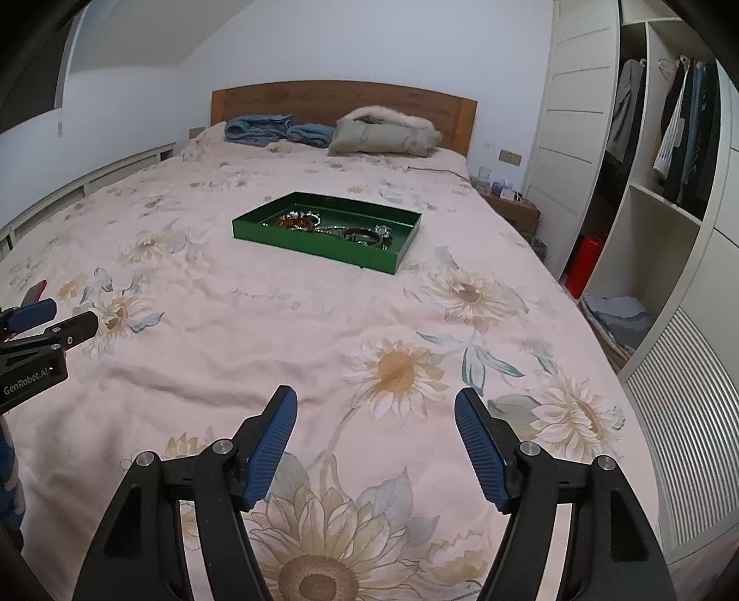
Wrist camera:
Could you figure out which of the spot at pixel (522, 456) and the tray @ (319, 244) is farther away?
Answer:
the tray @ (319, 244)
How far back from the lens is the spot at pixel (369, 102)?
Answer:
145.2 cm
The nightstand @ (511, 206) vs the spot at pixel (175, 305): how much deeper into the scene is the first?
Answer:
116.9 cm
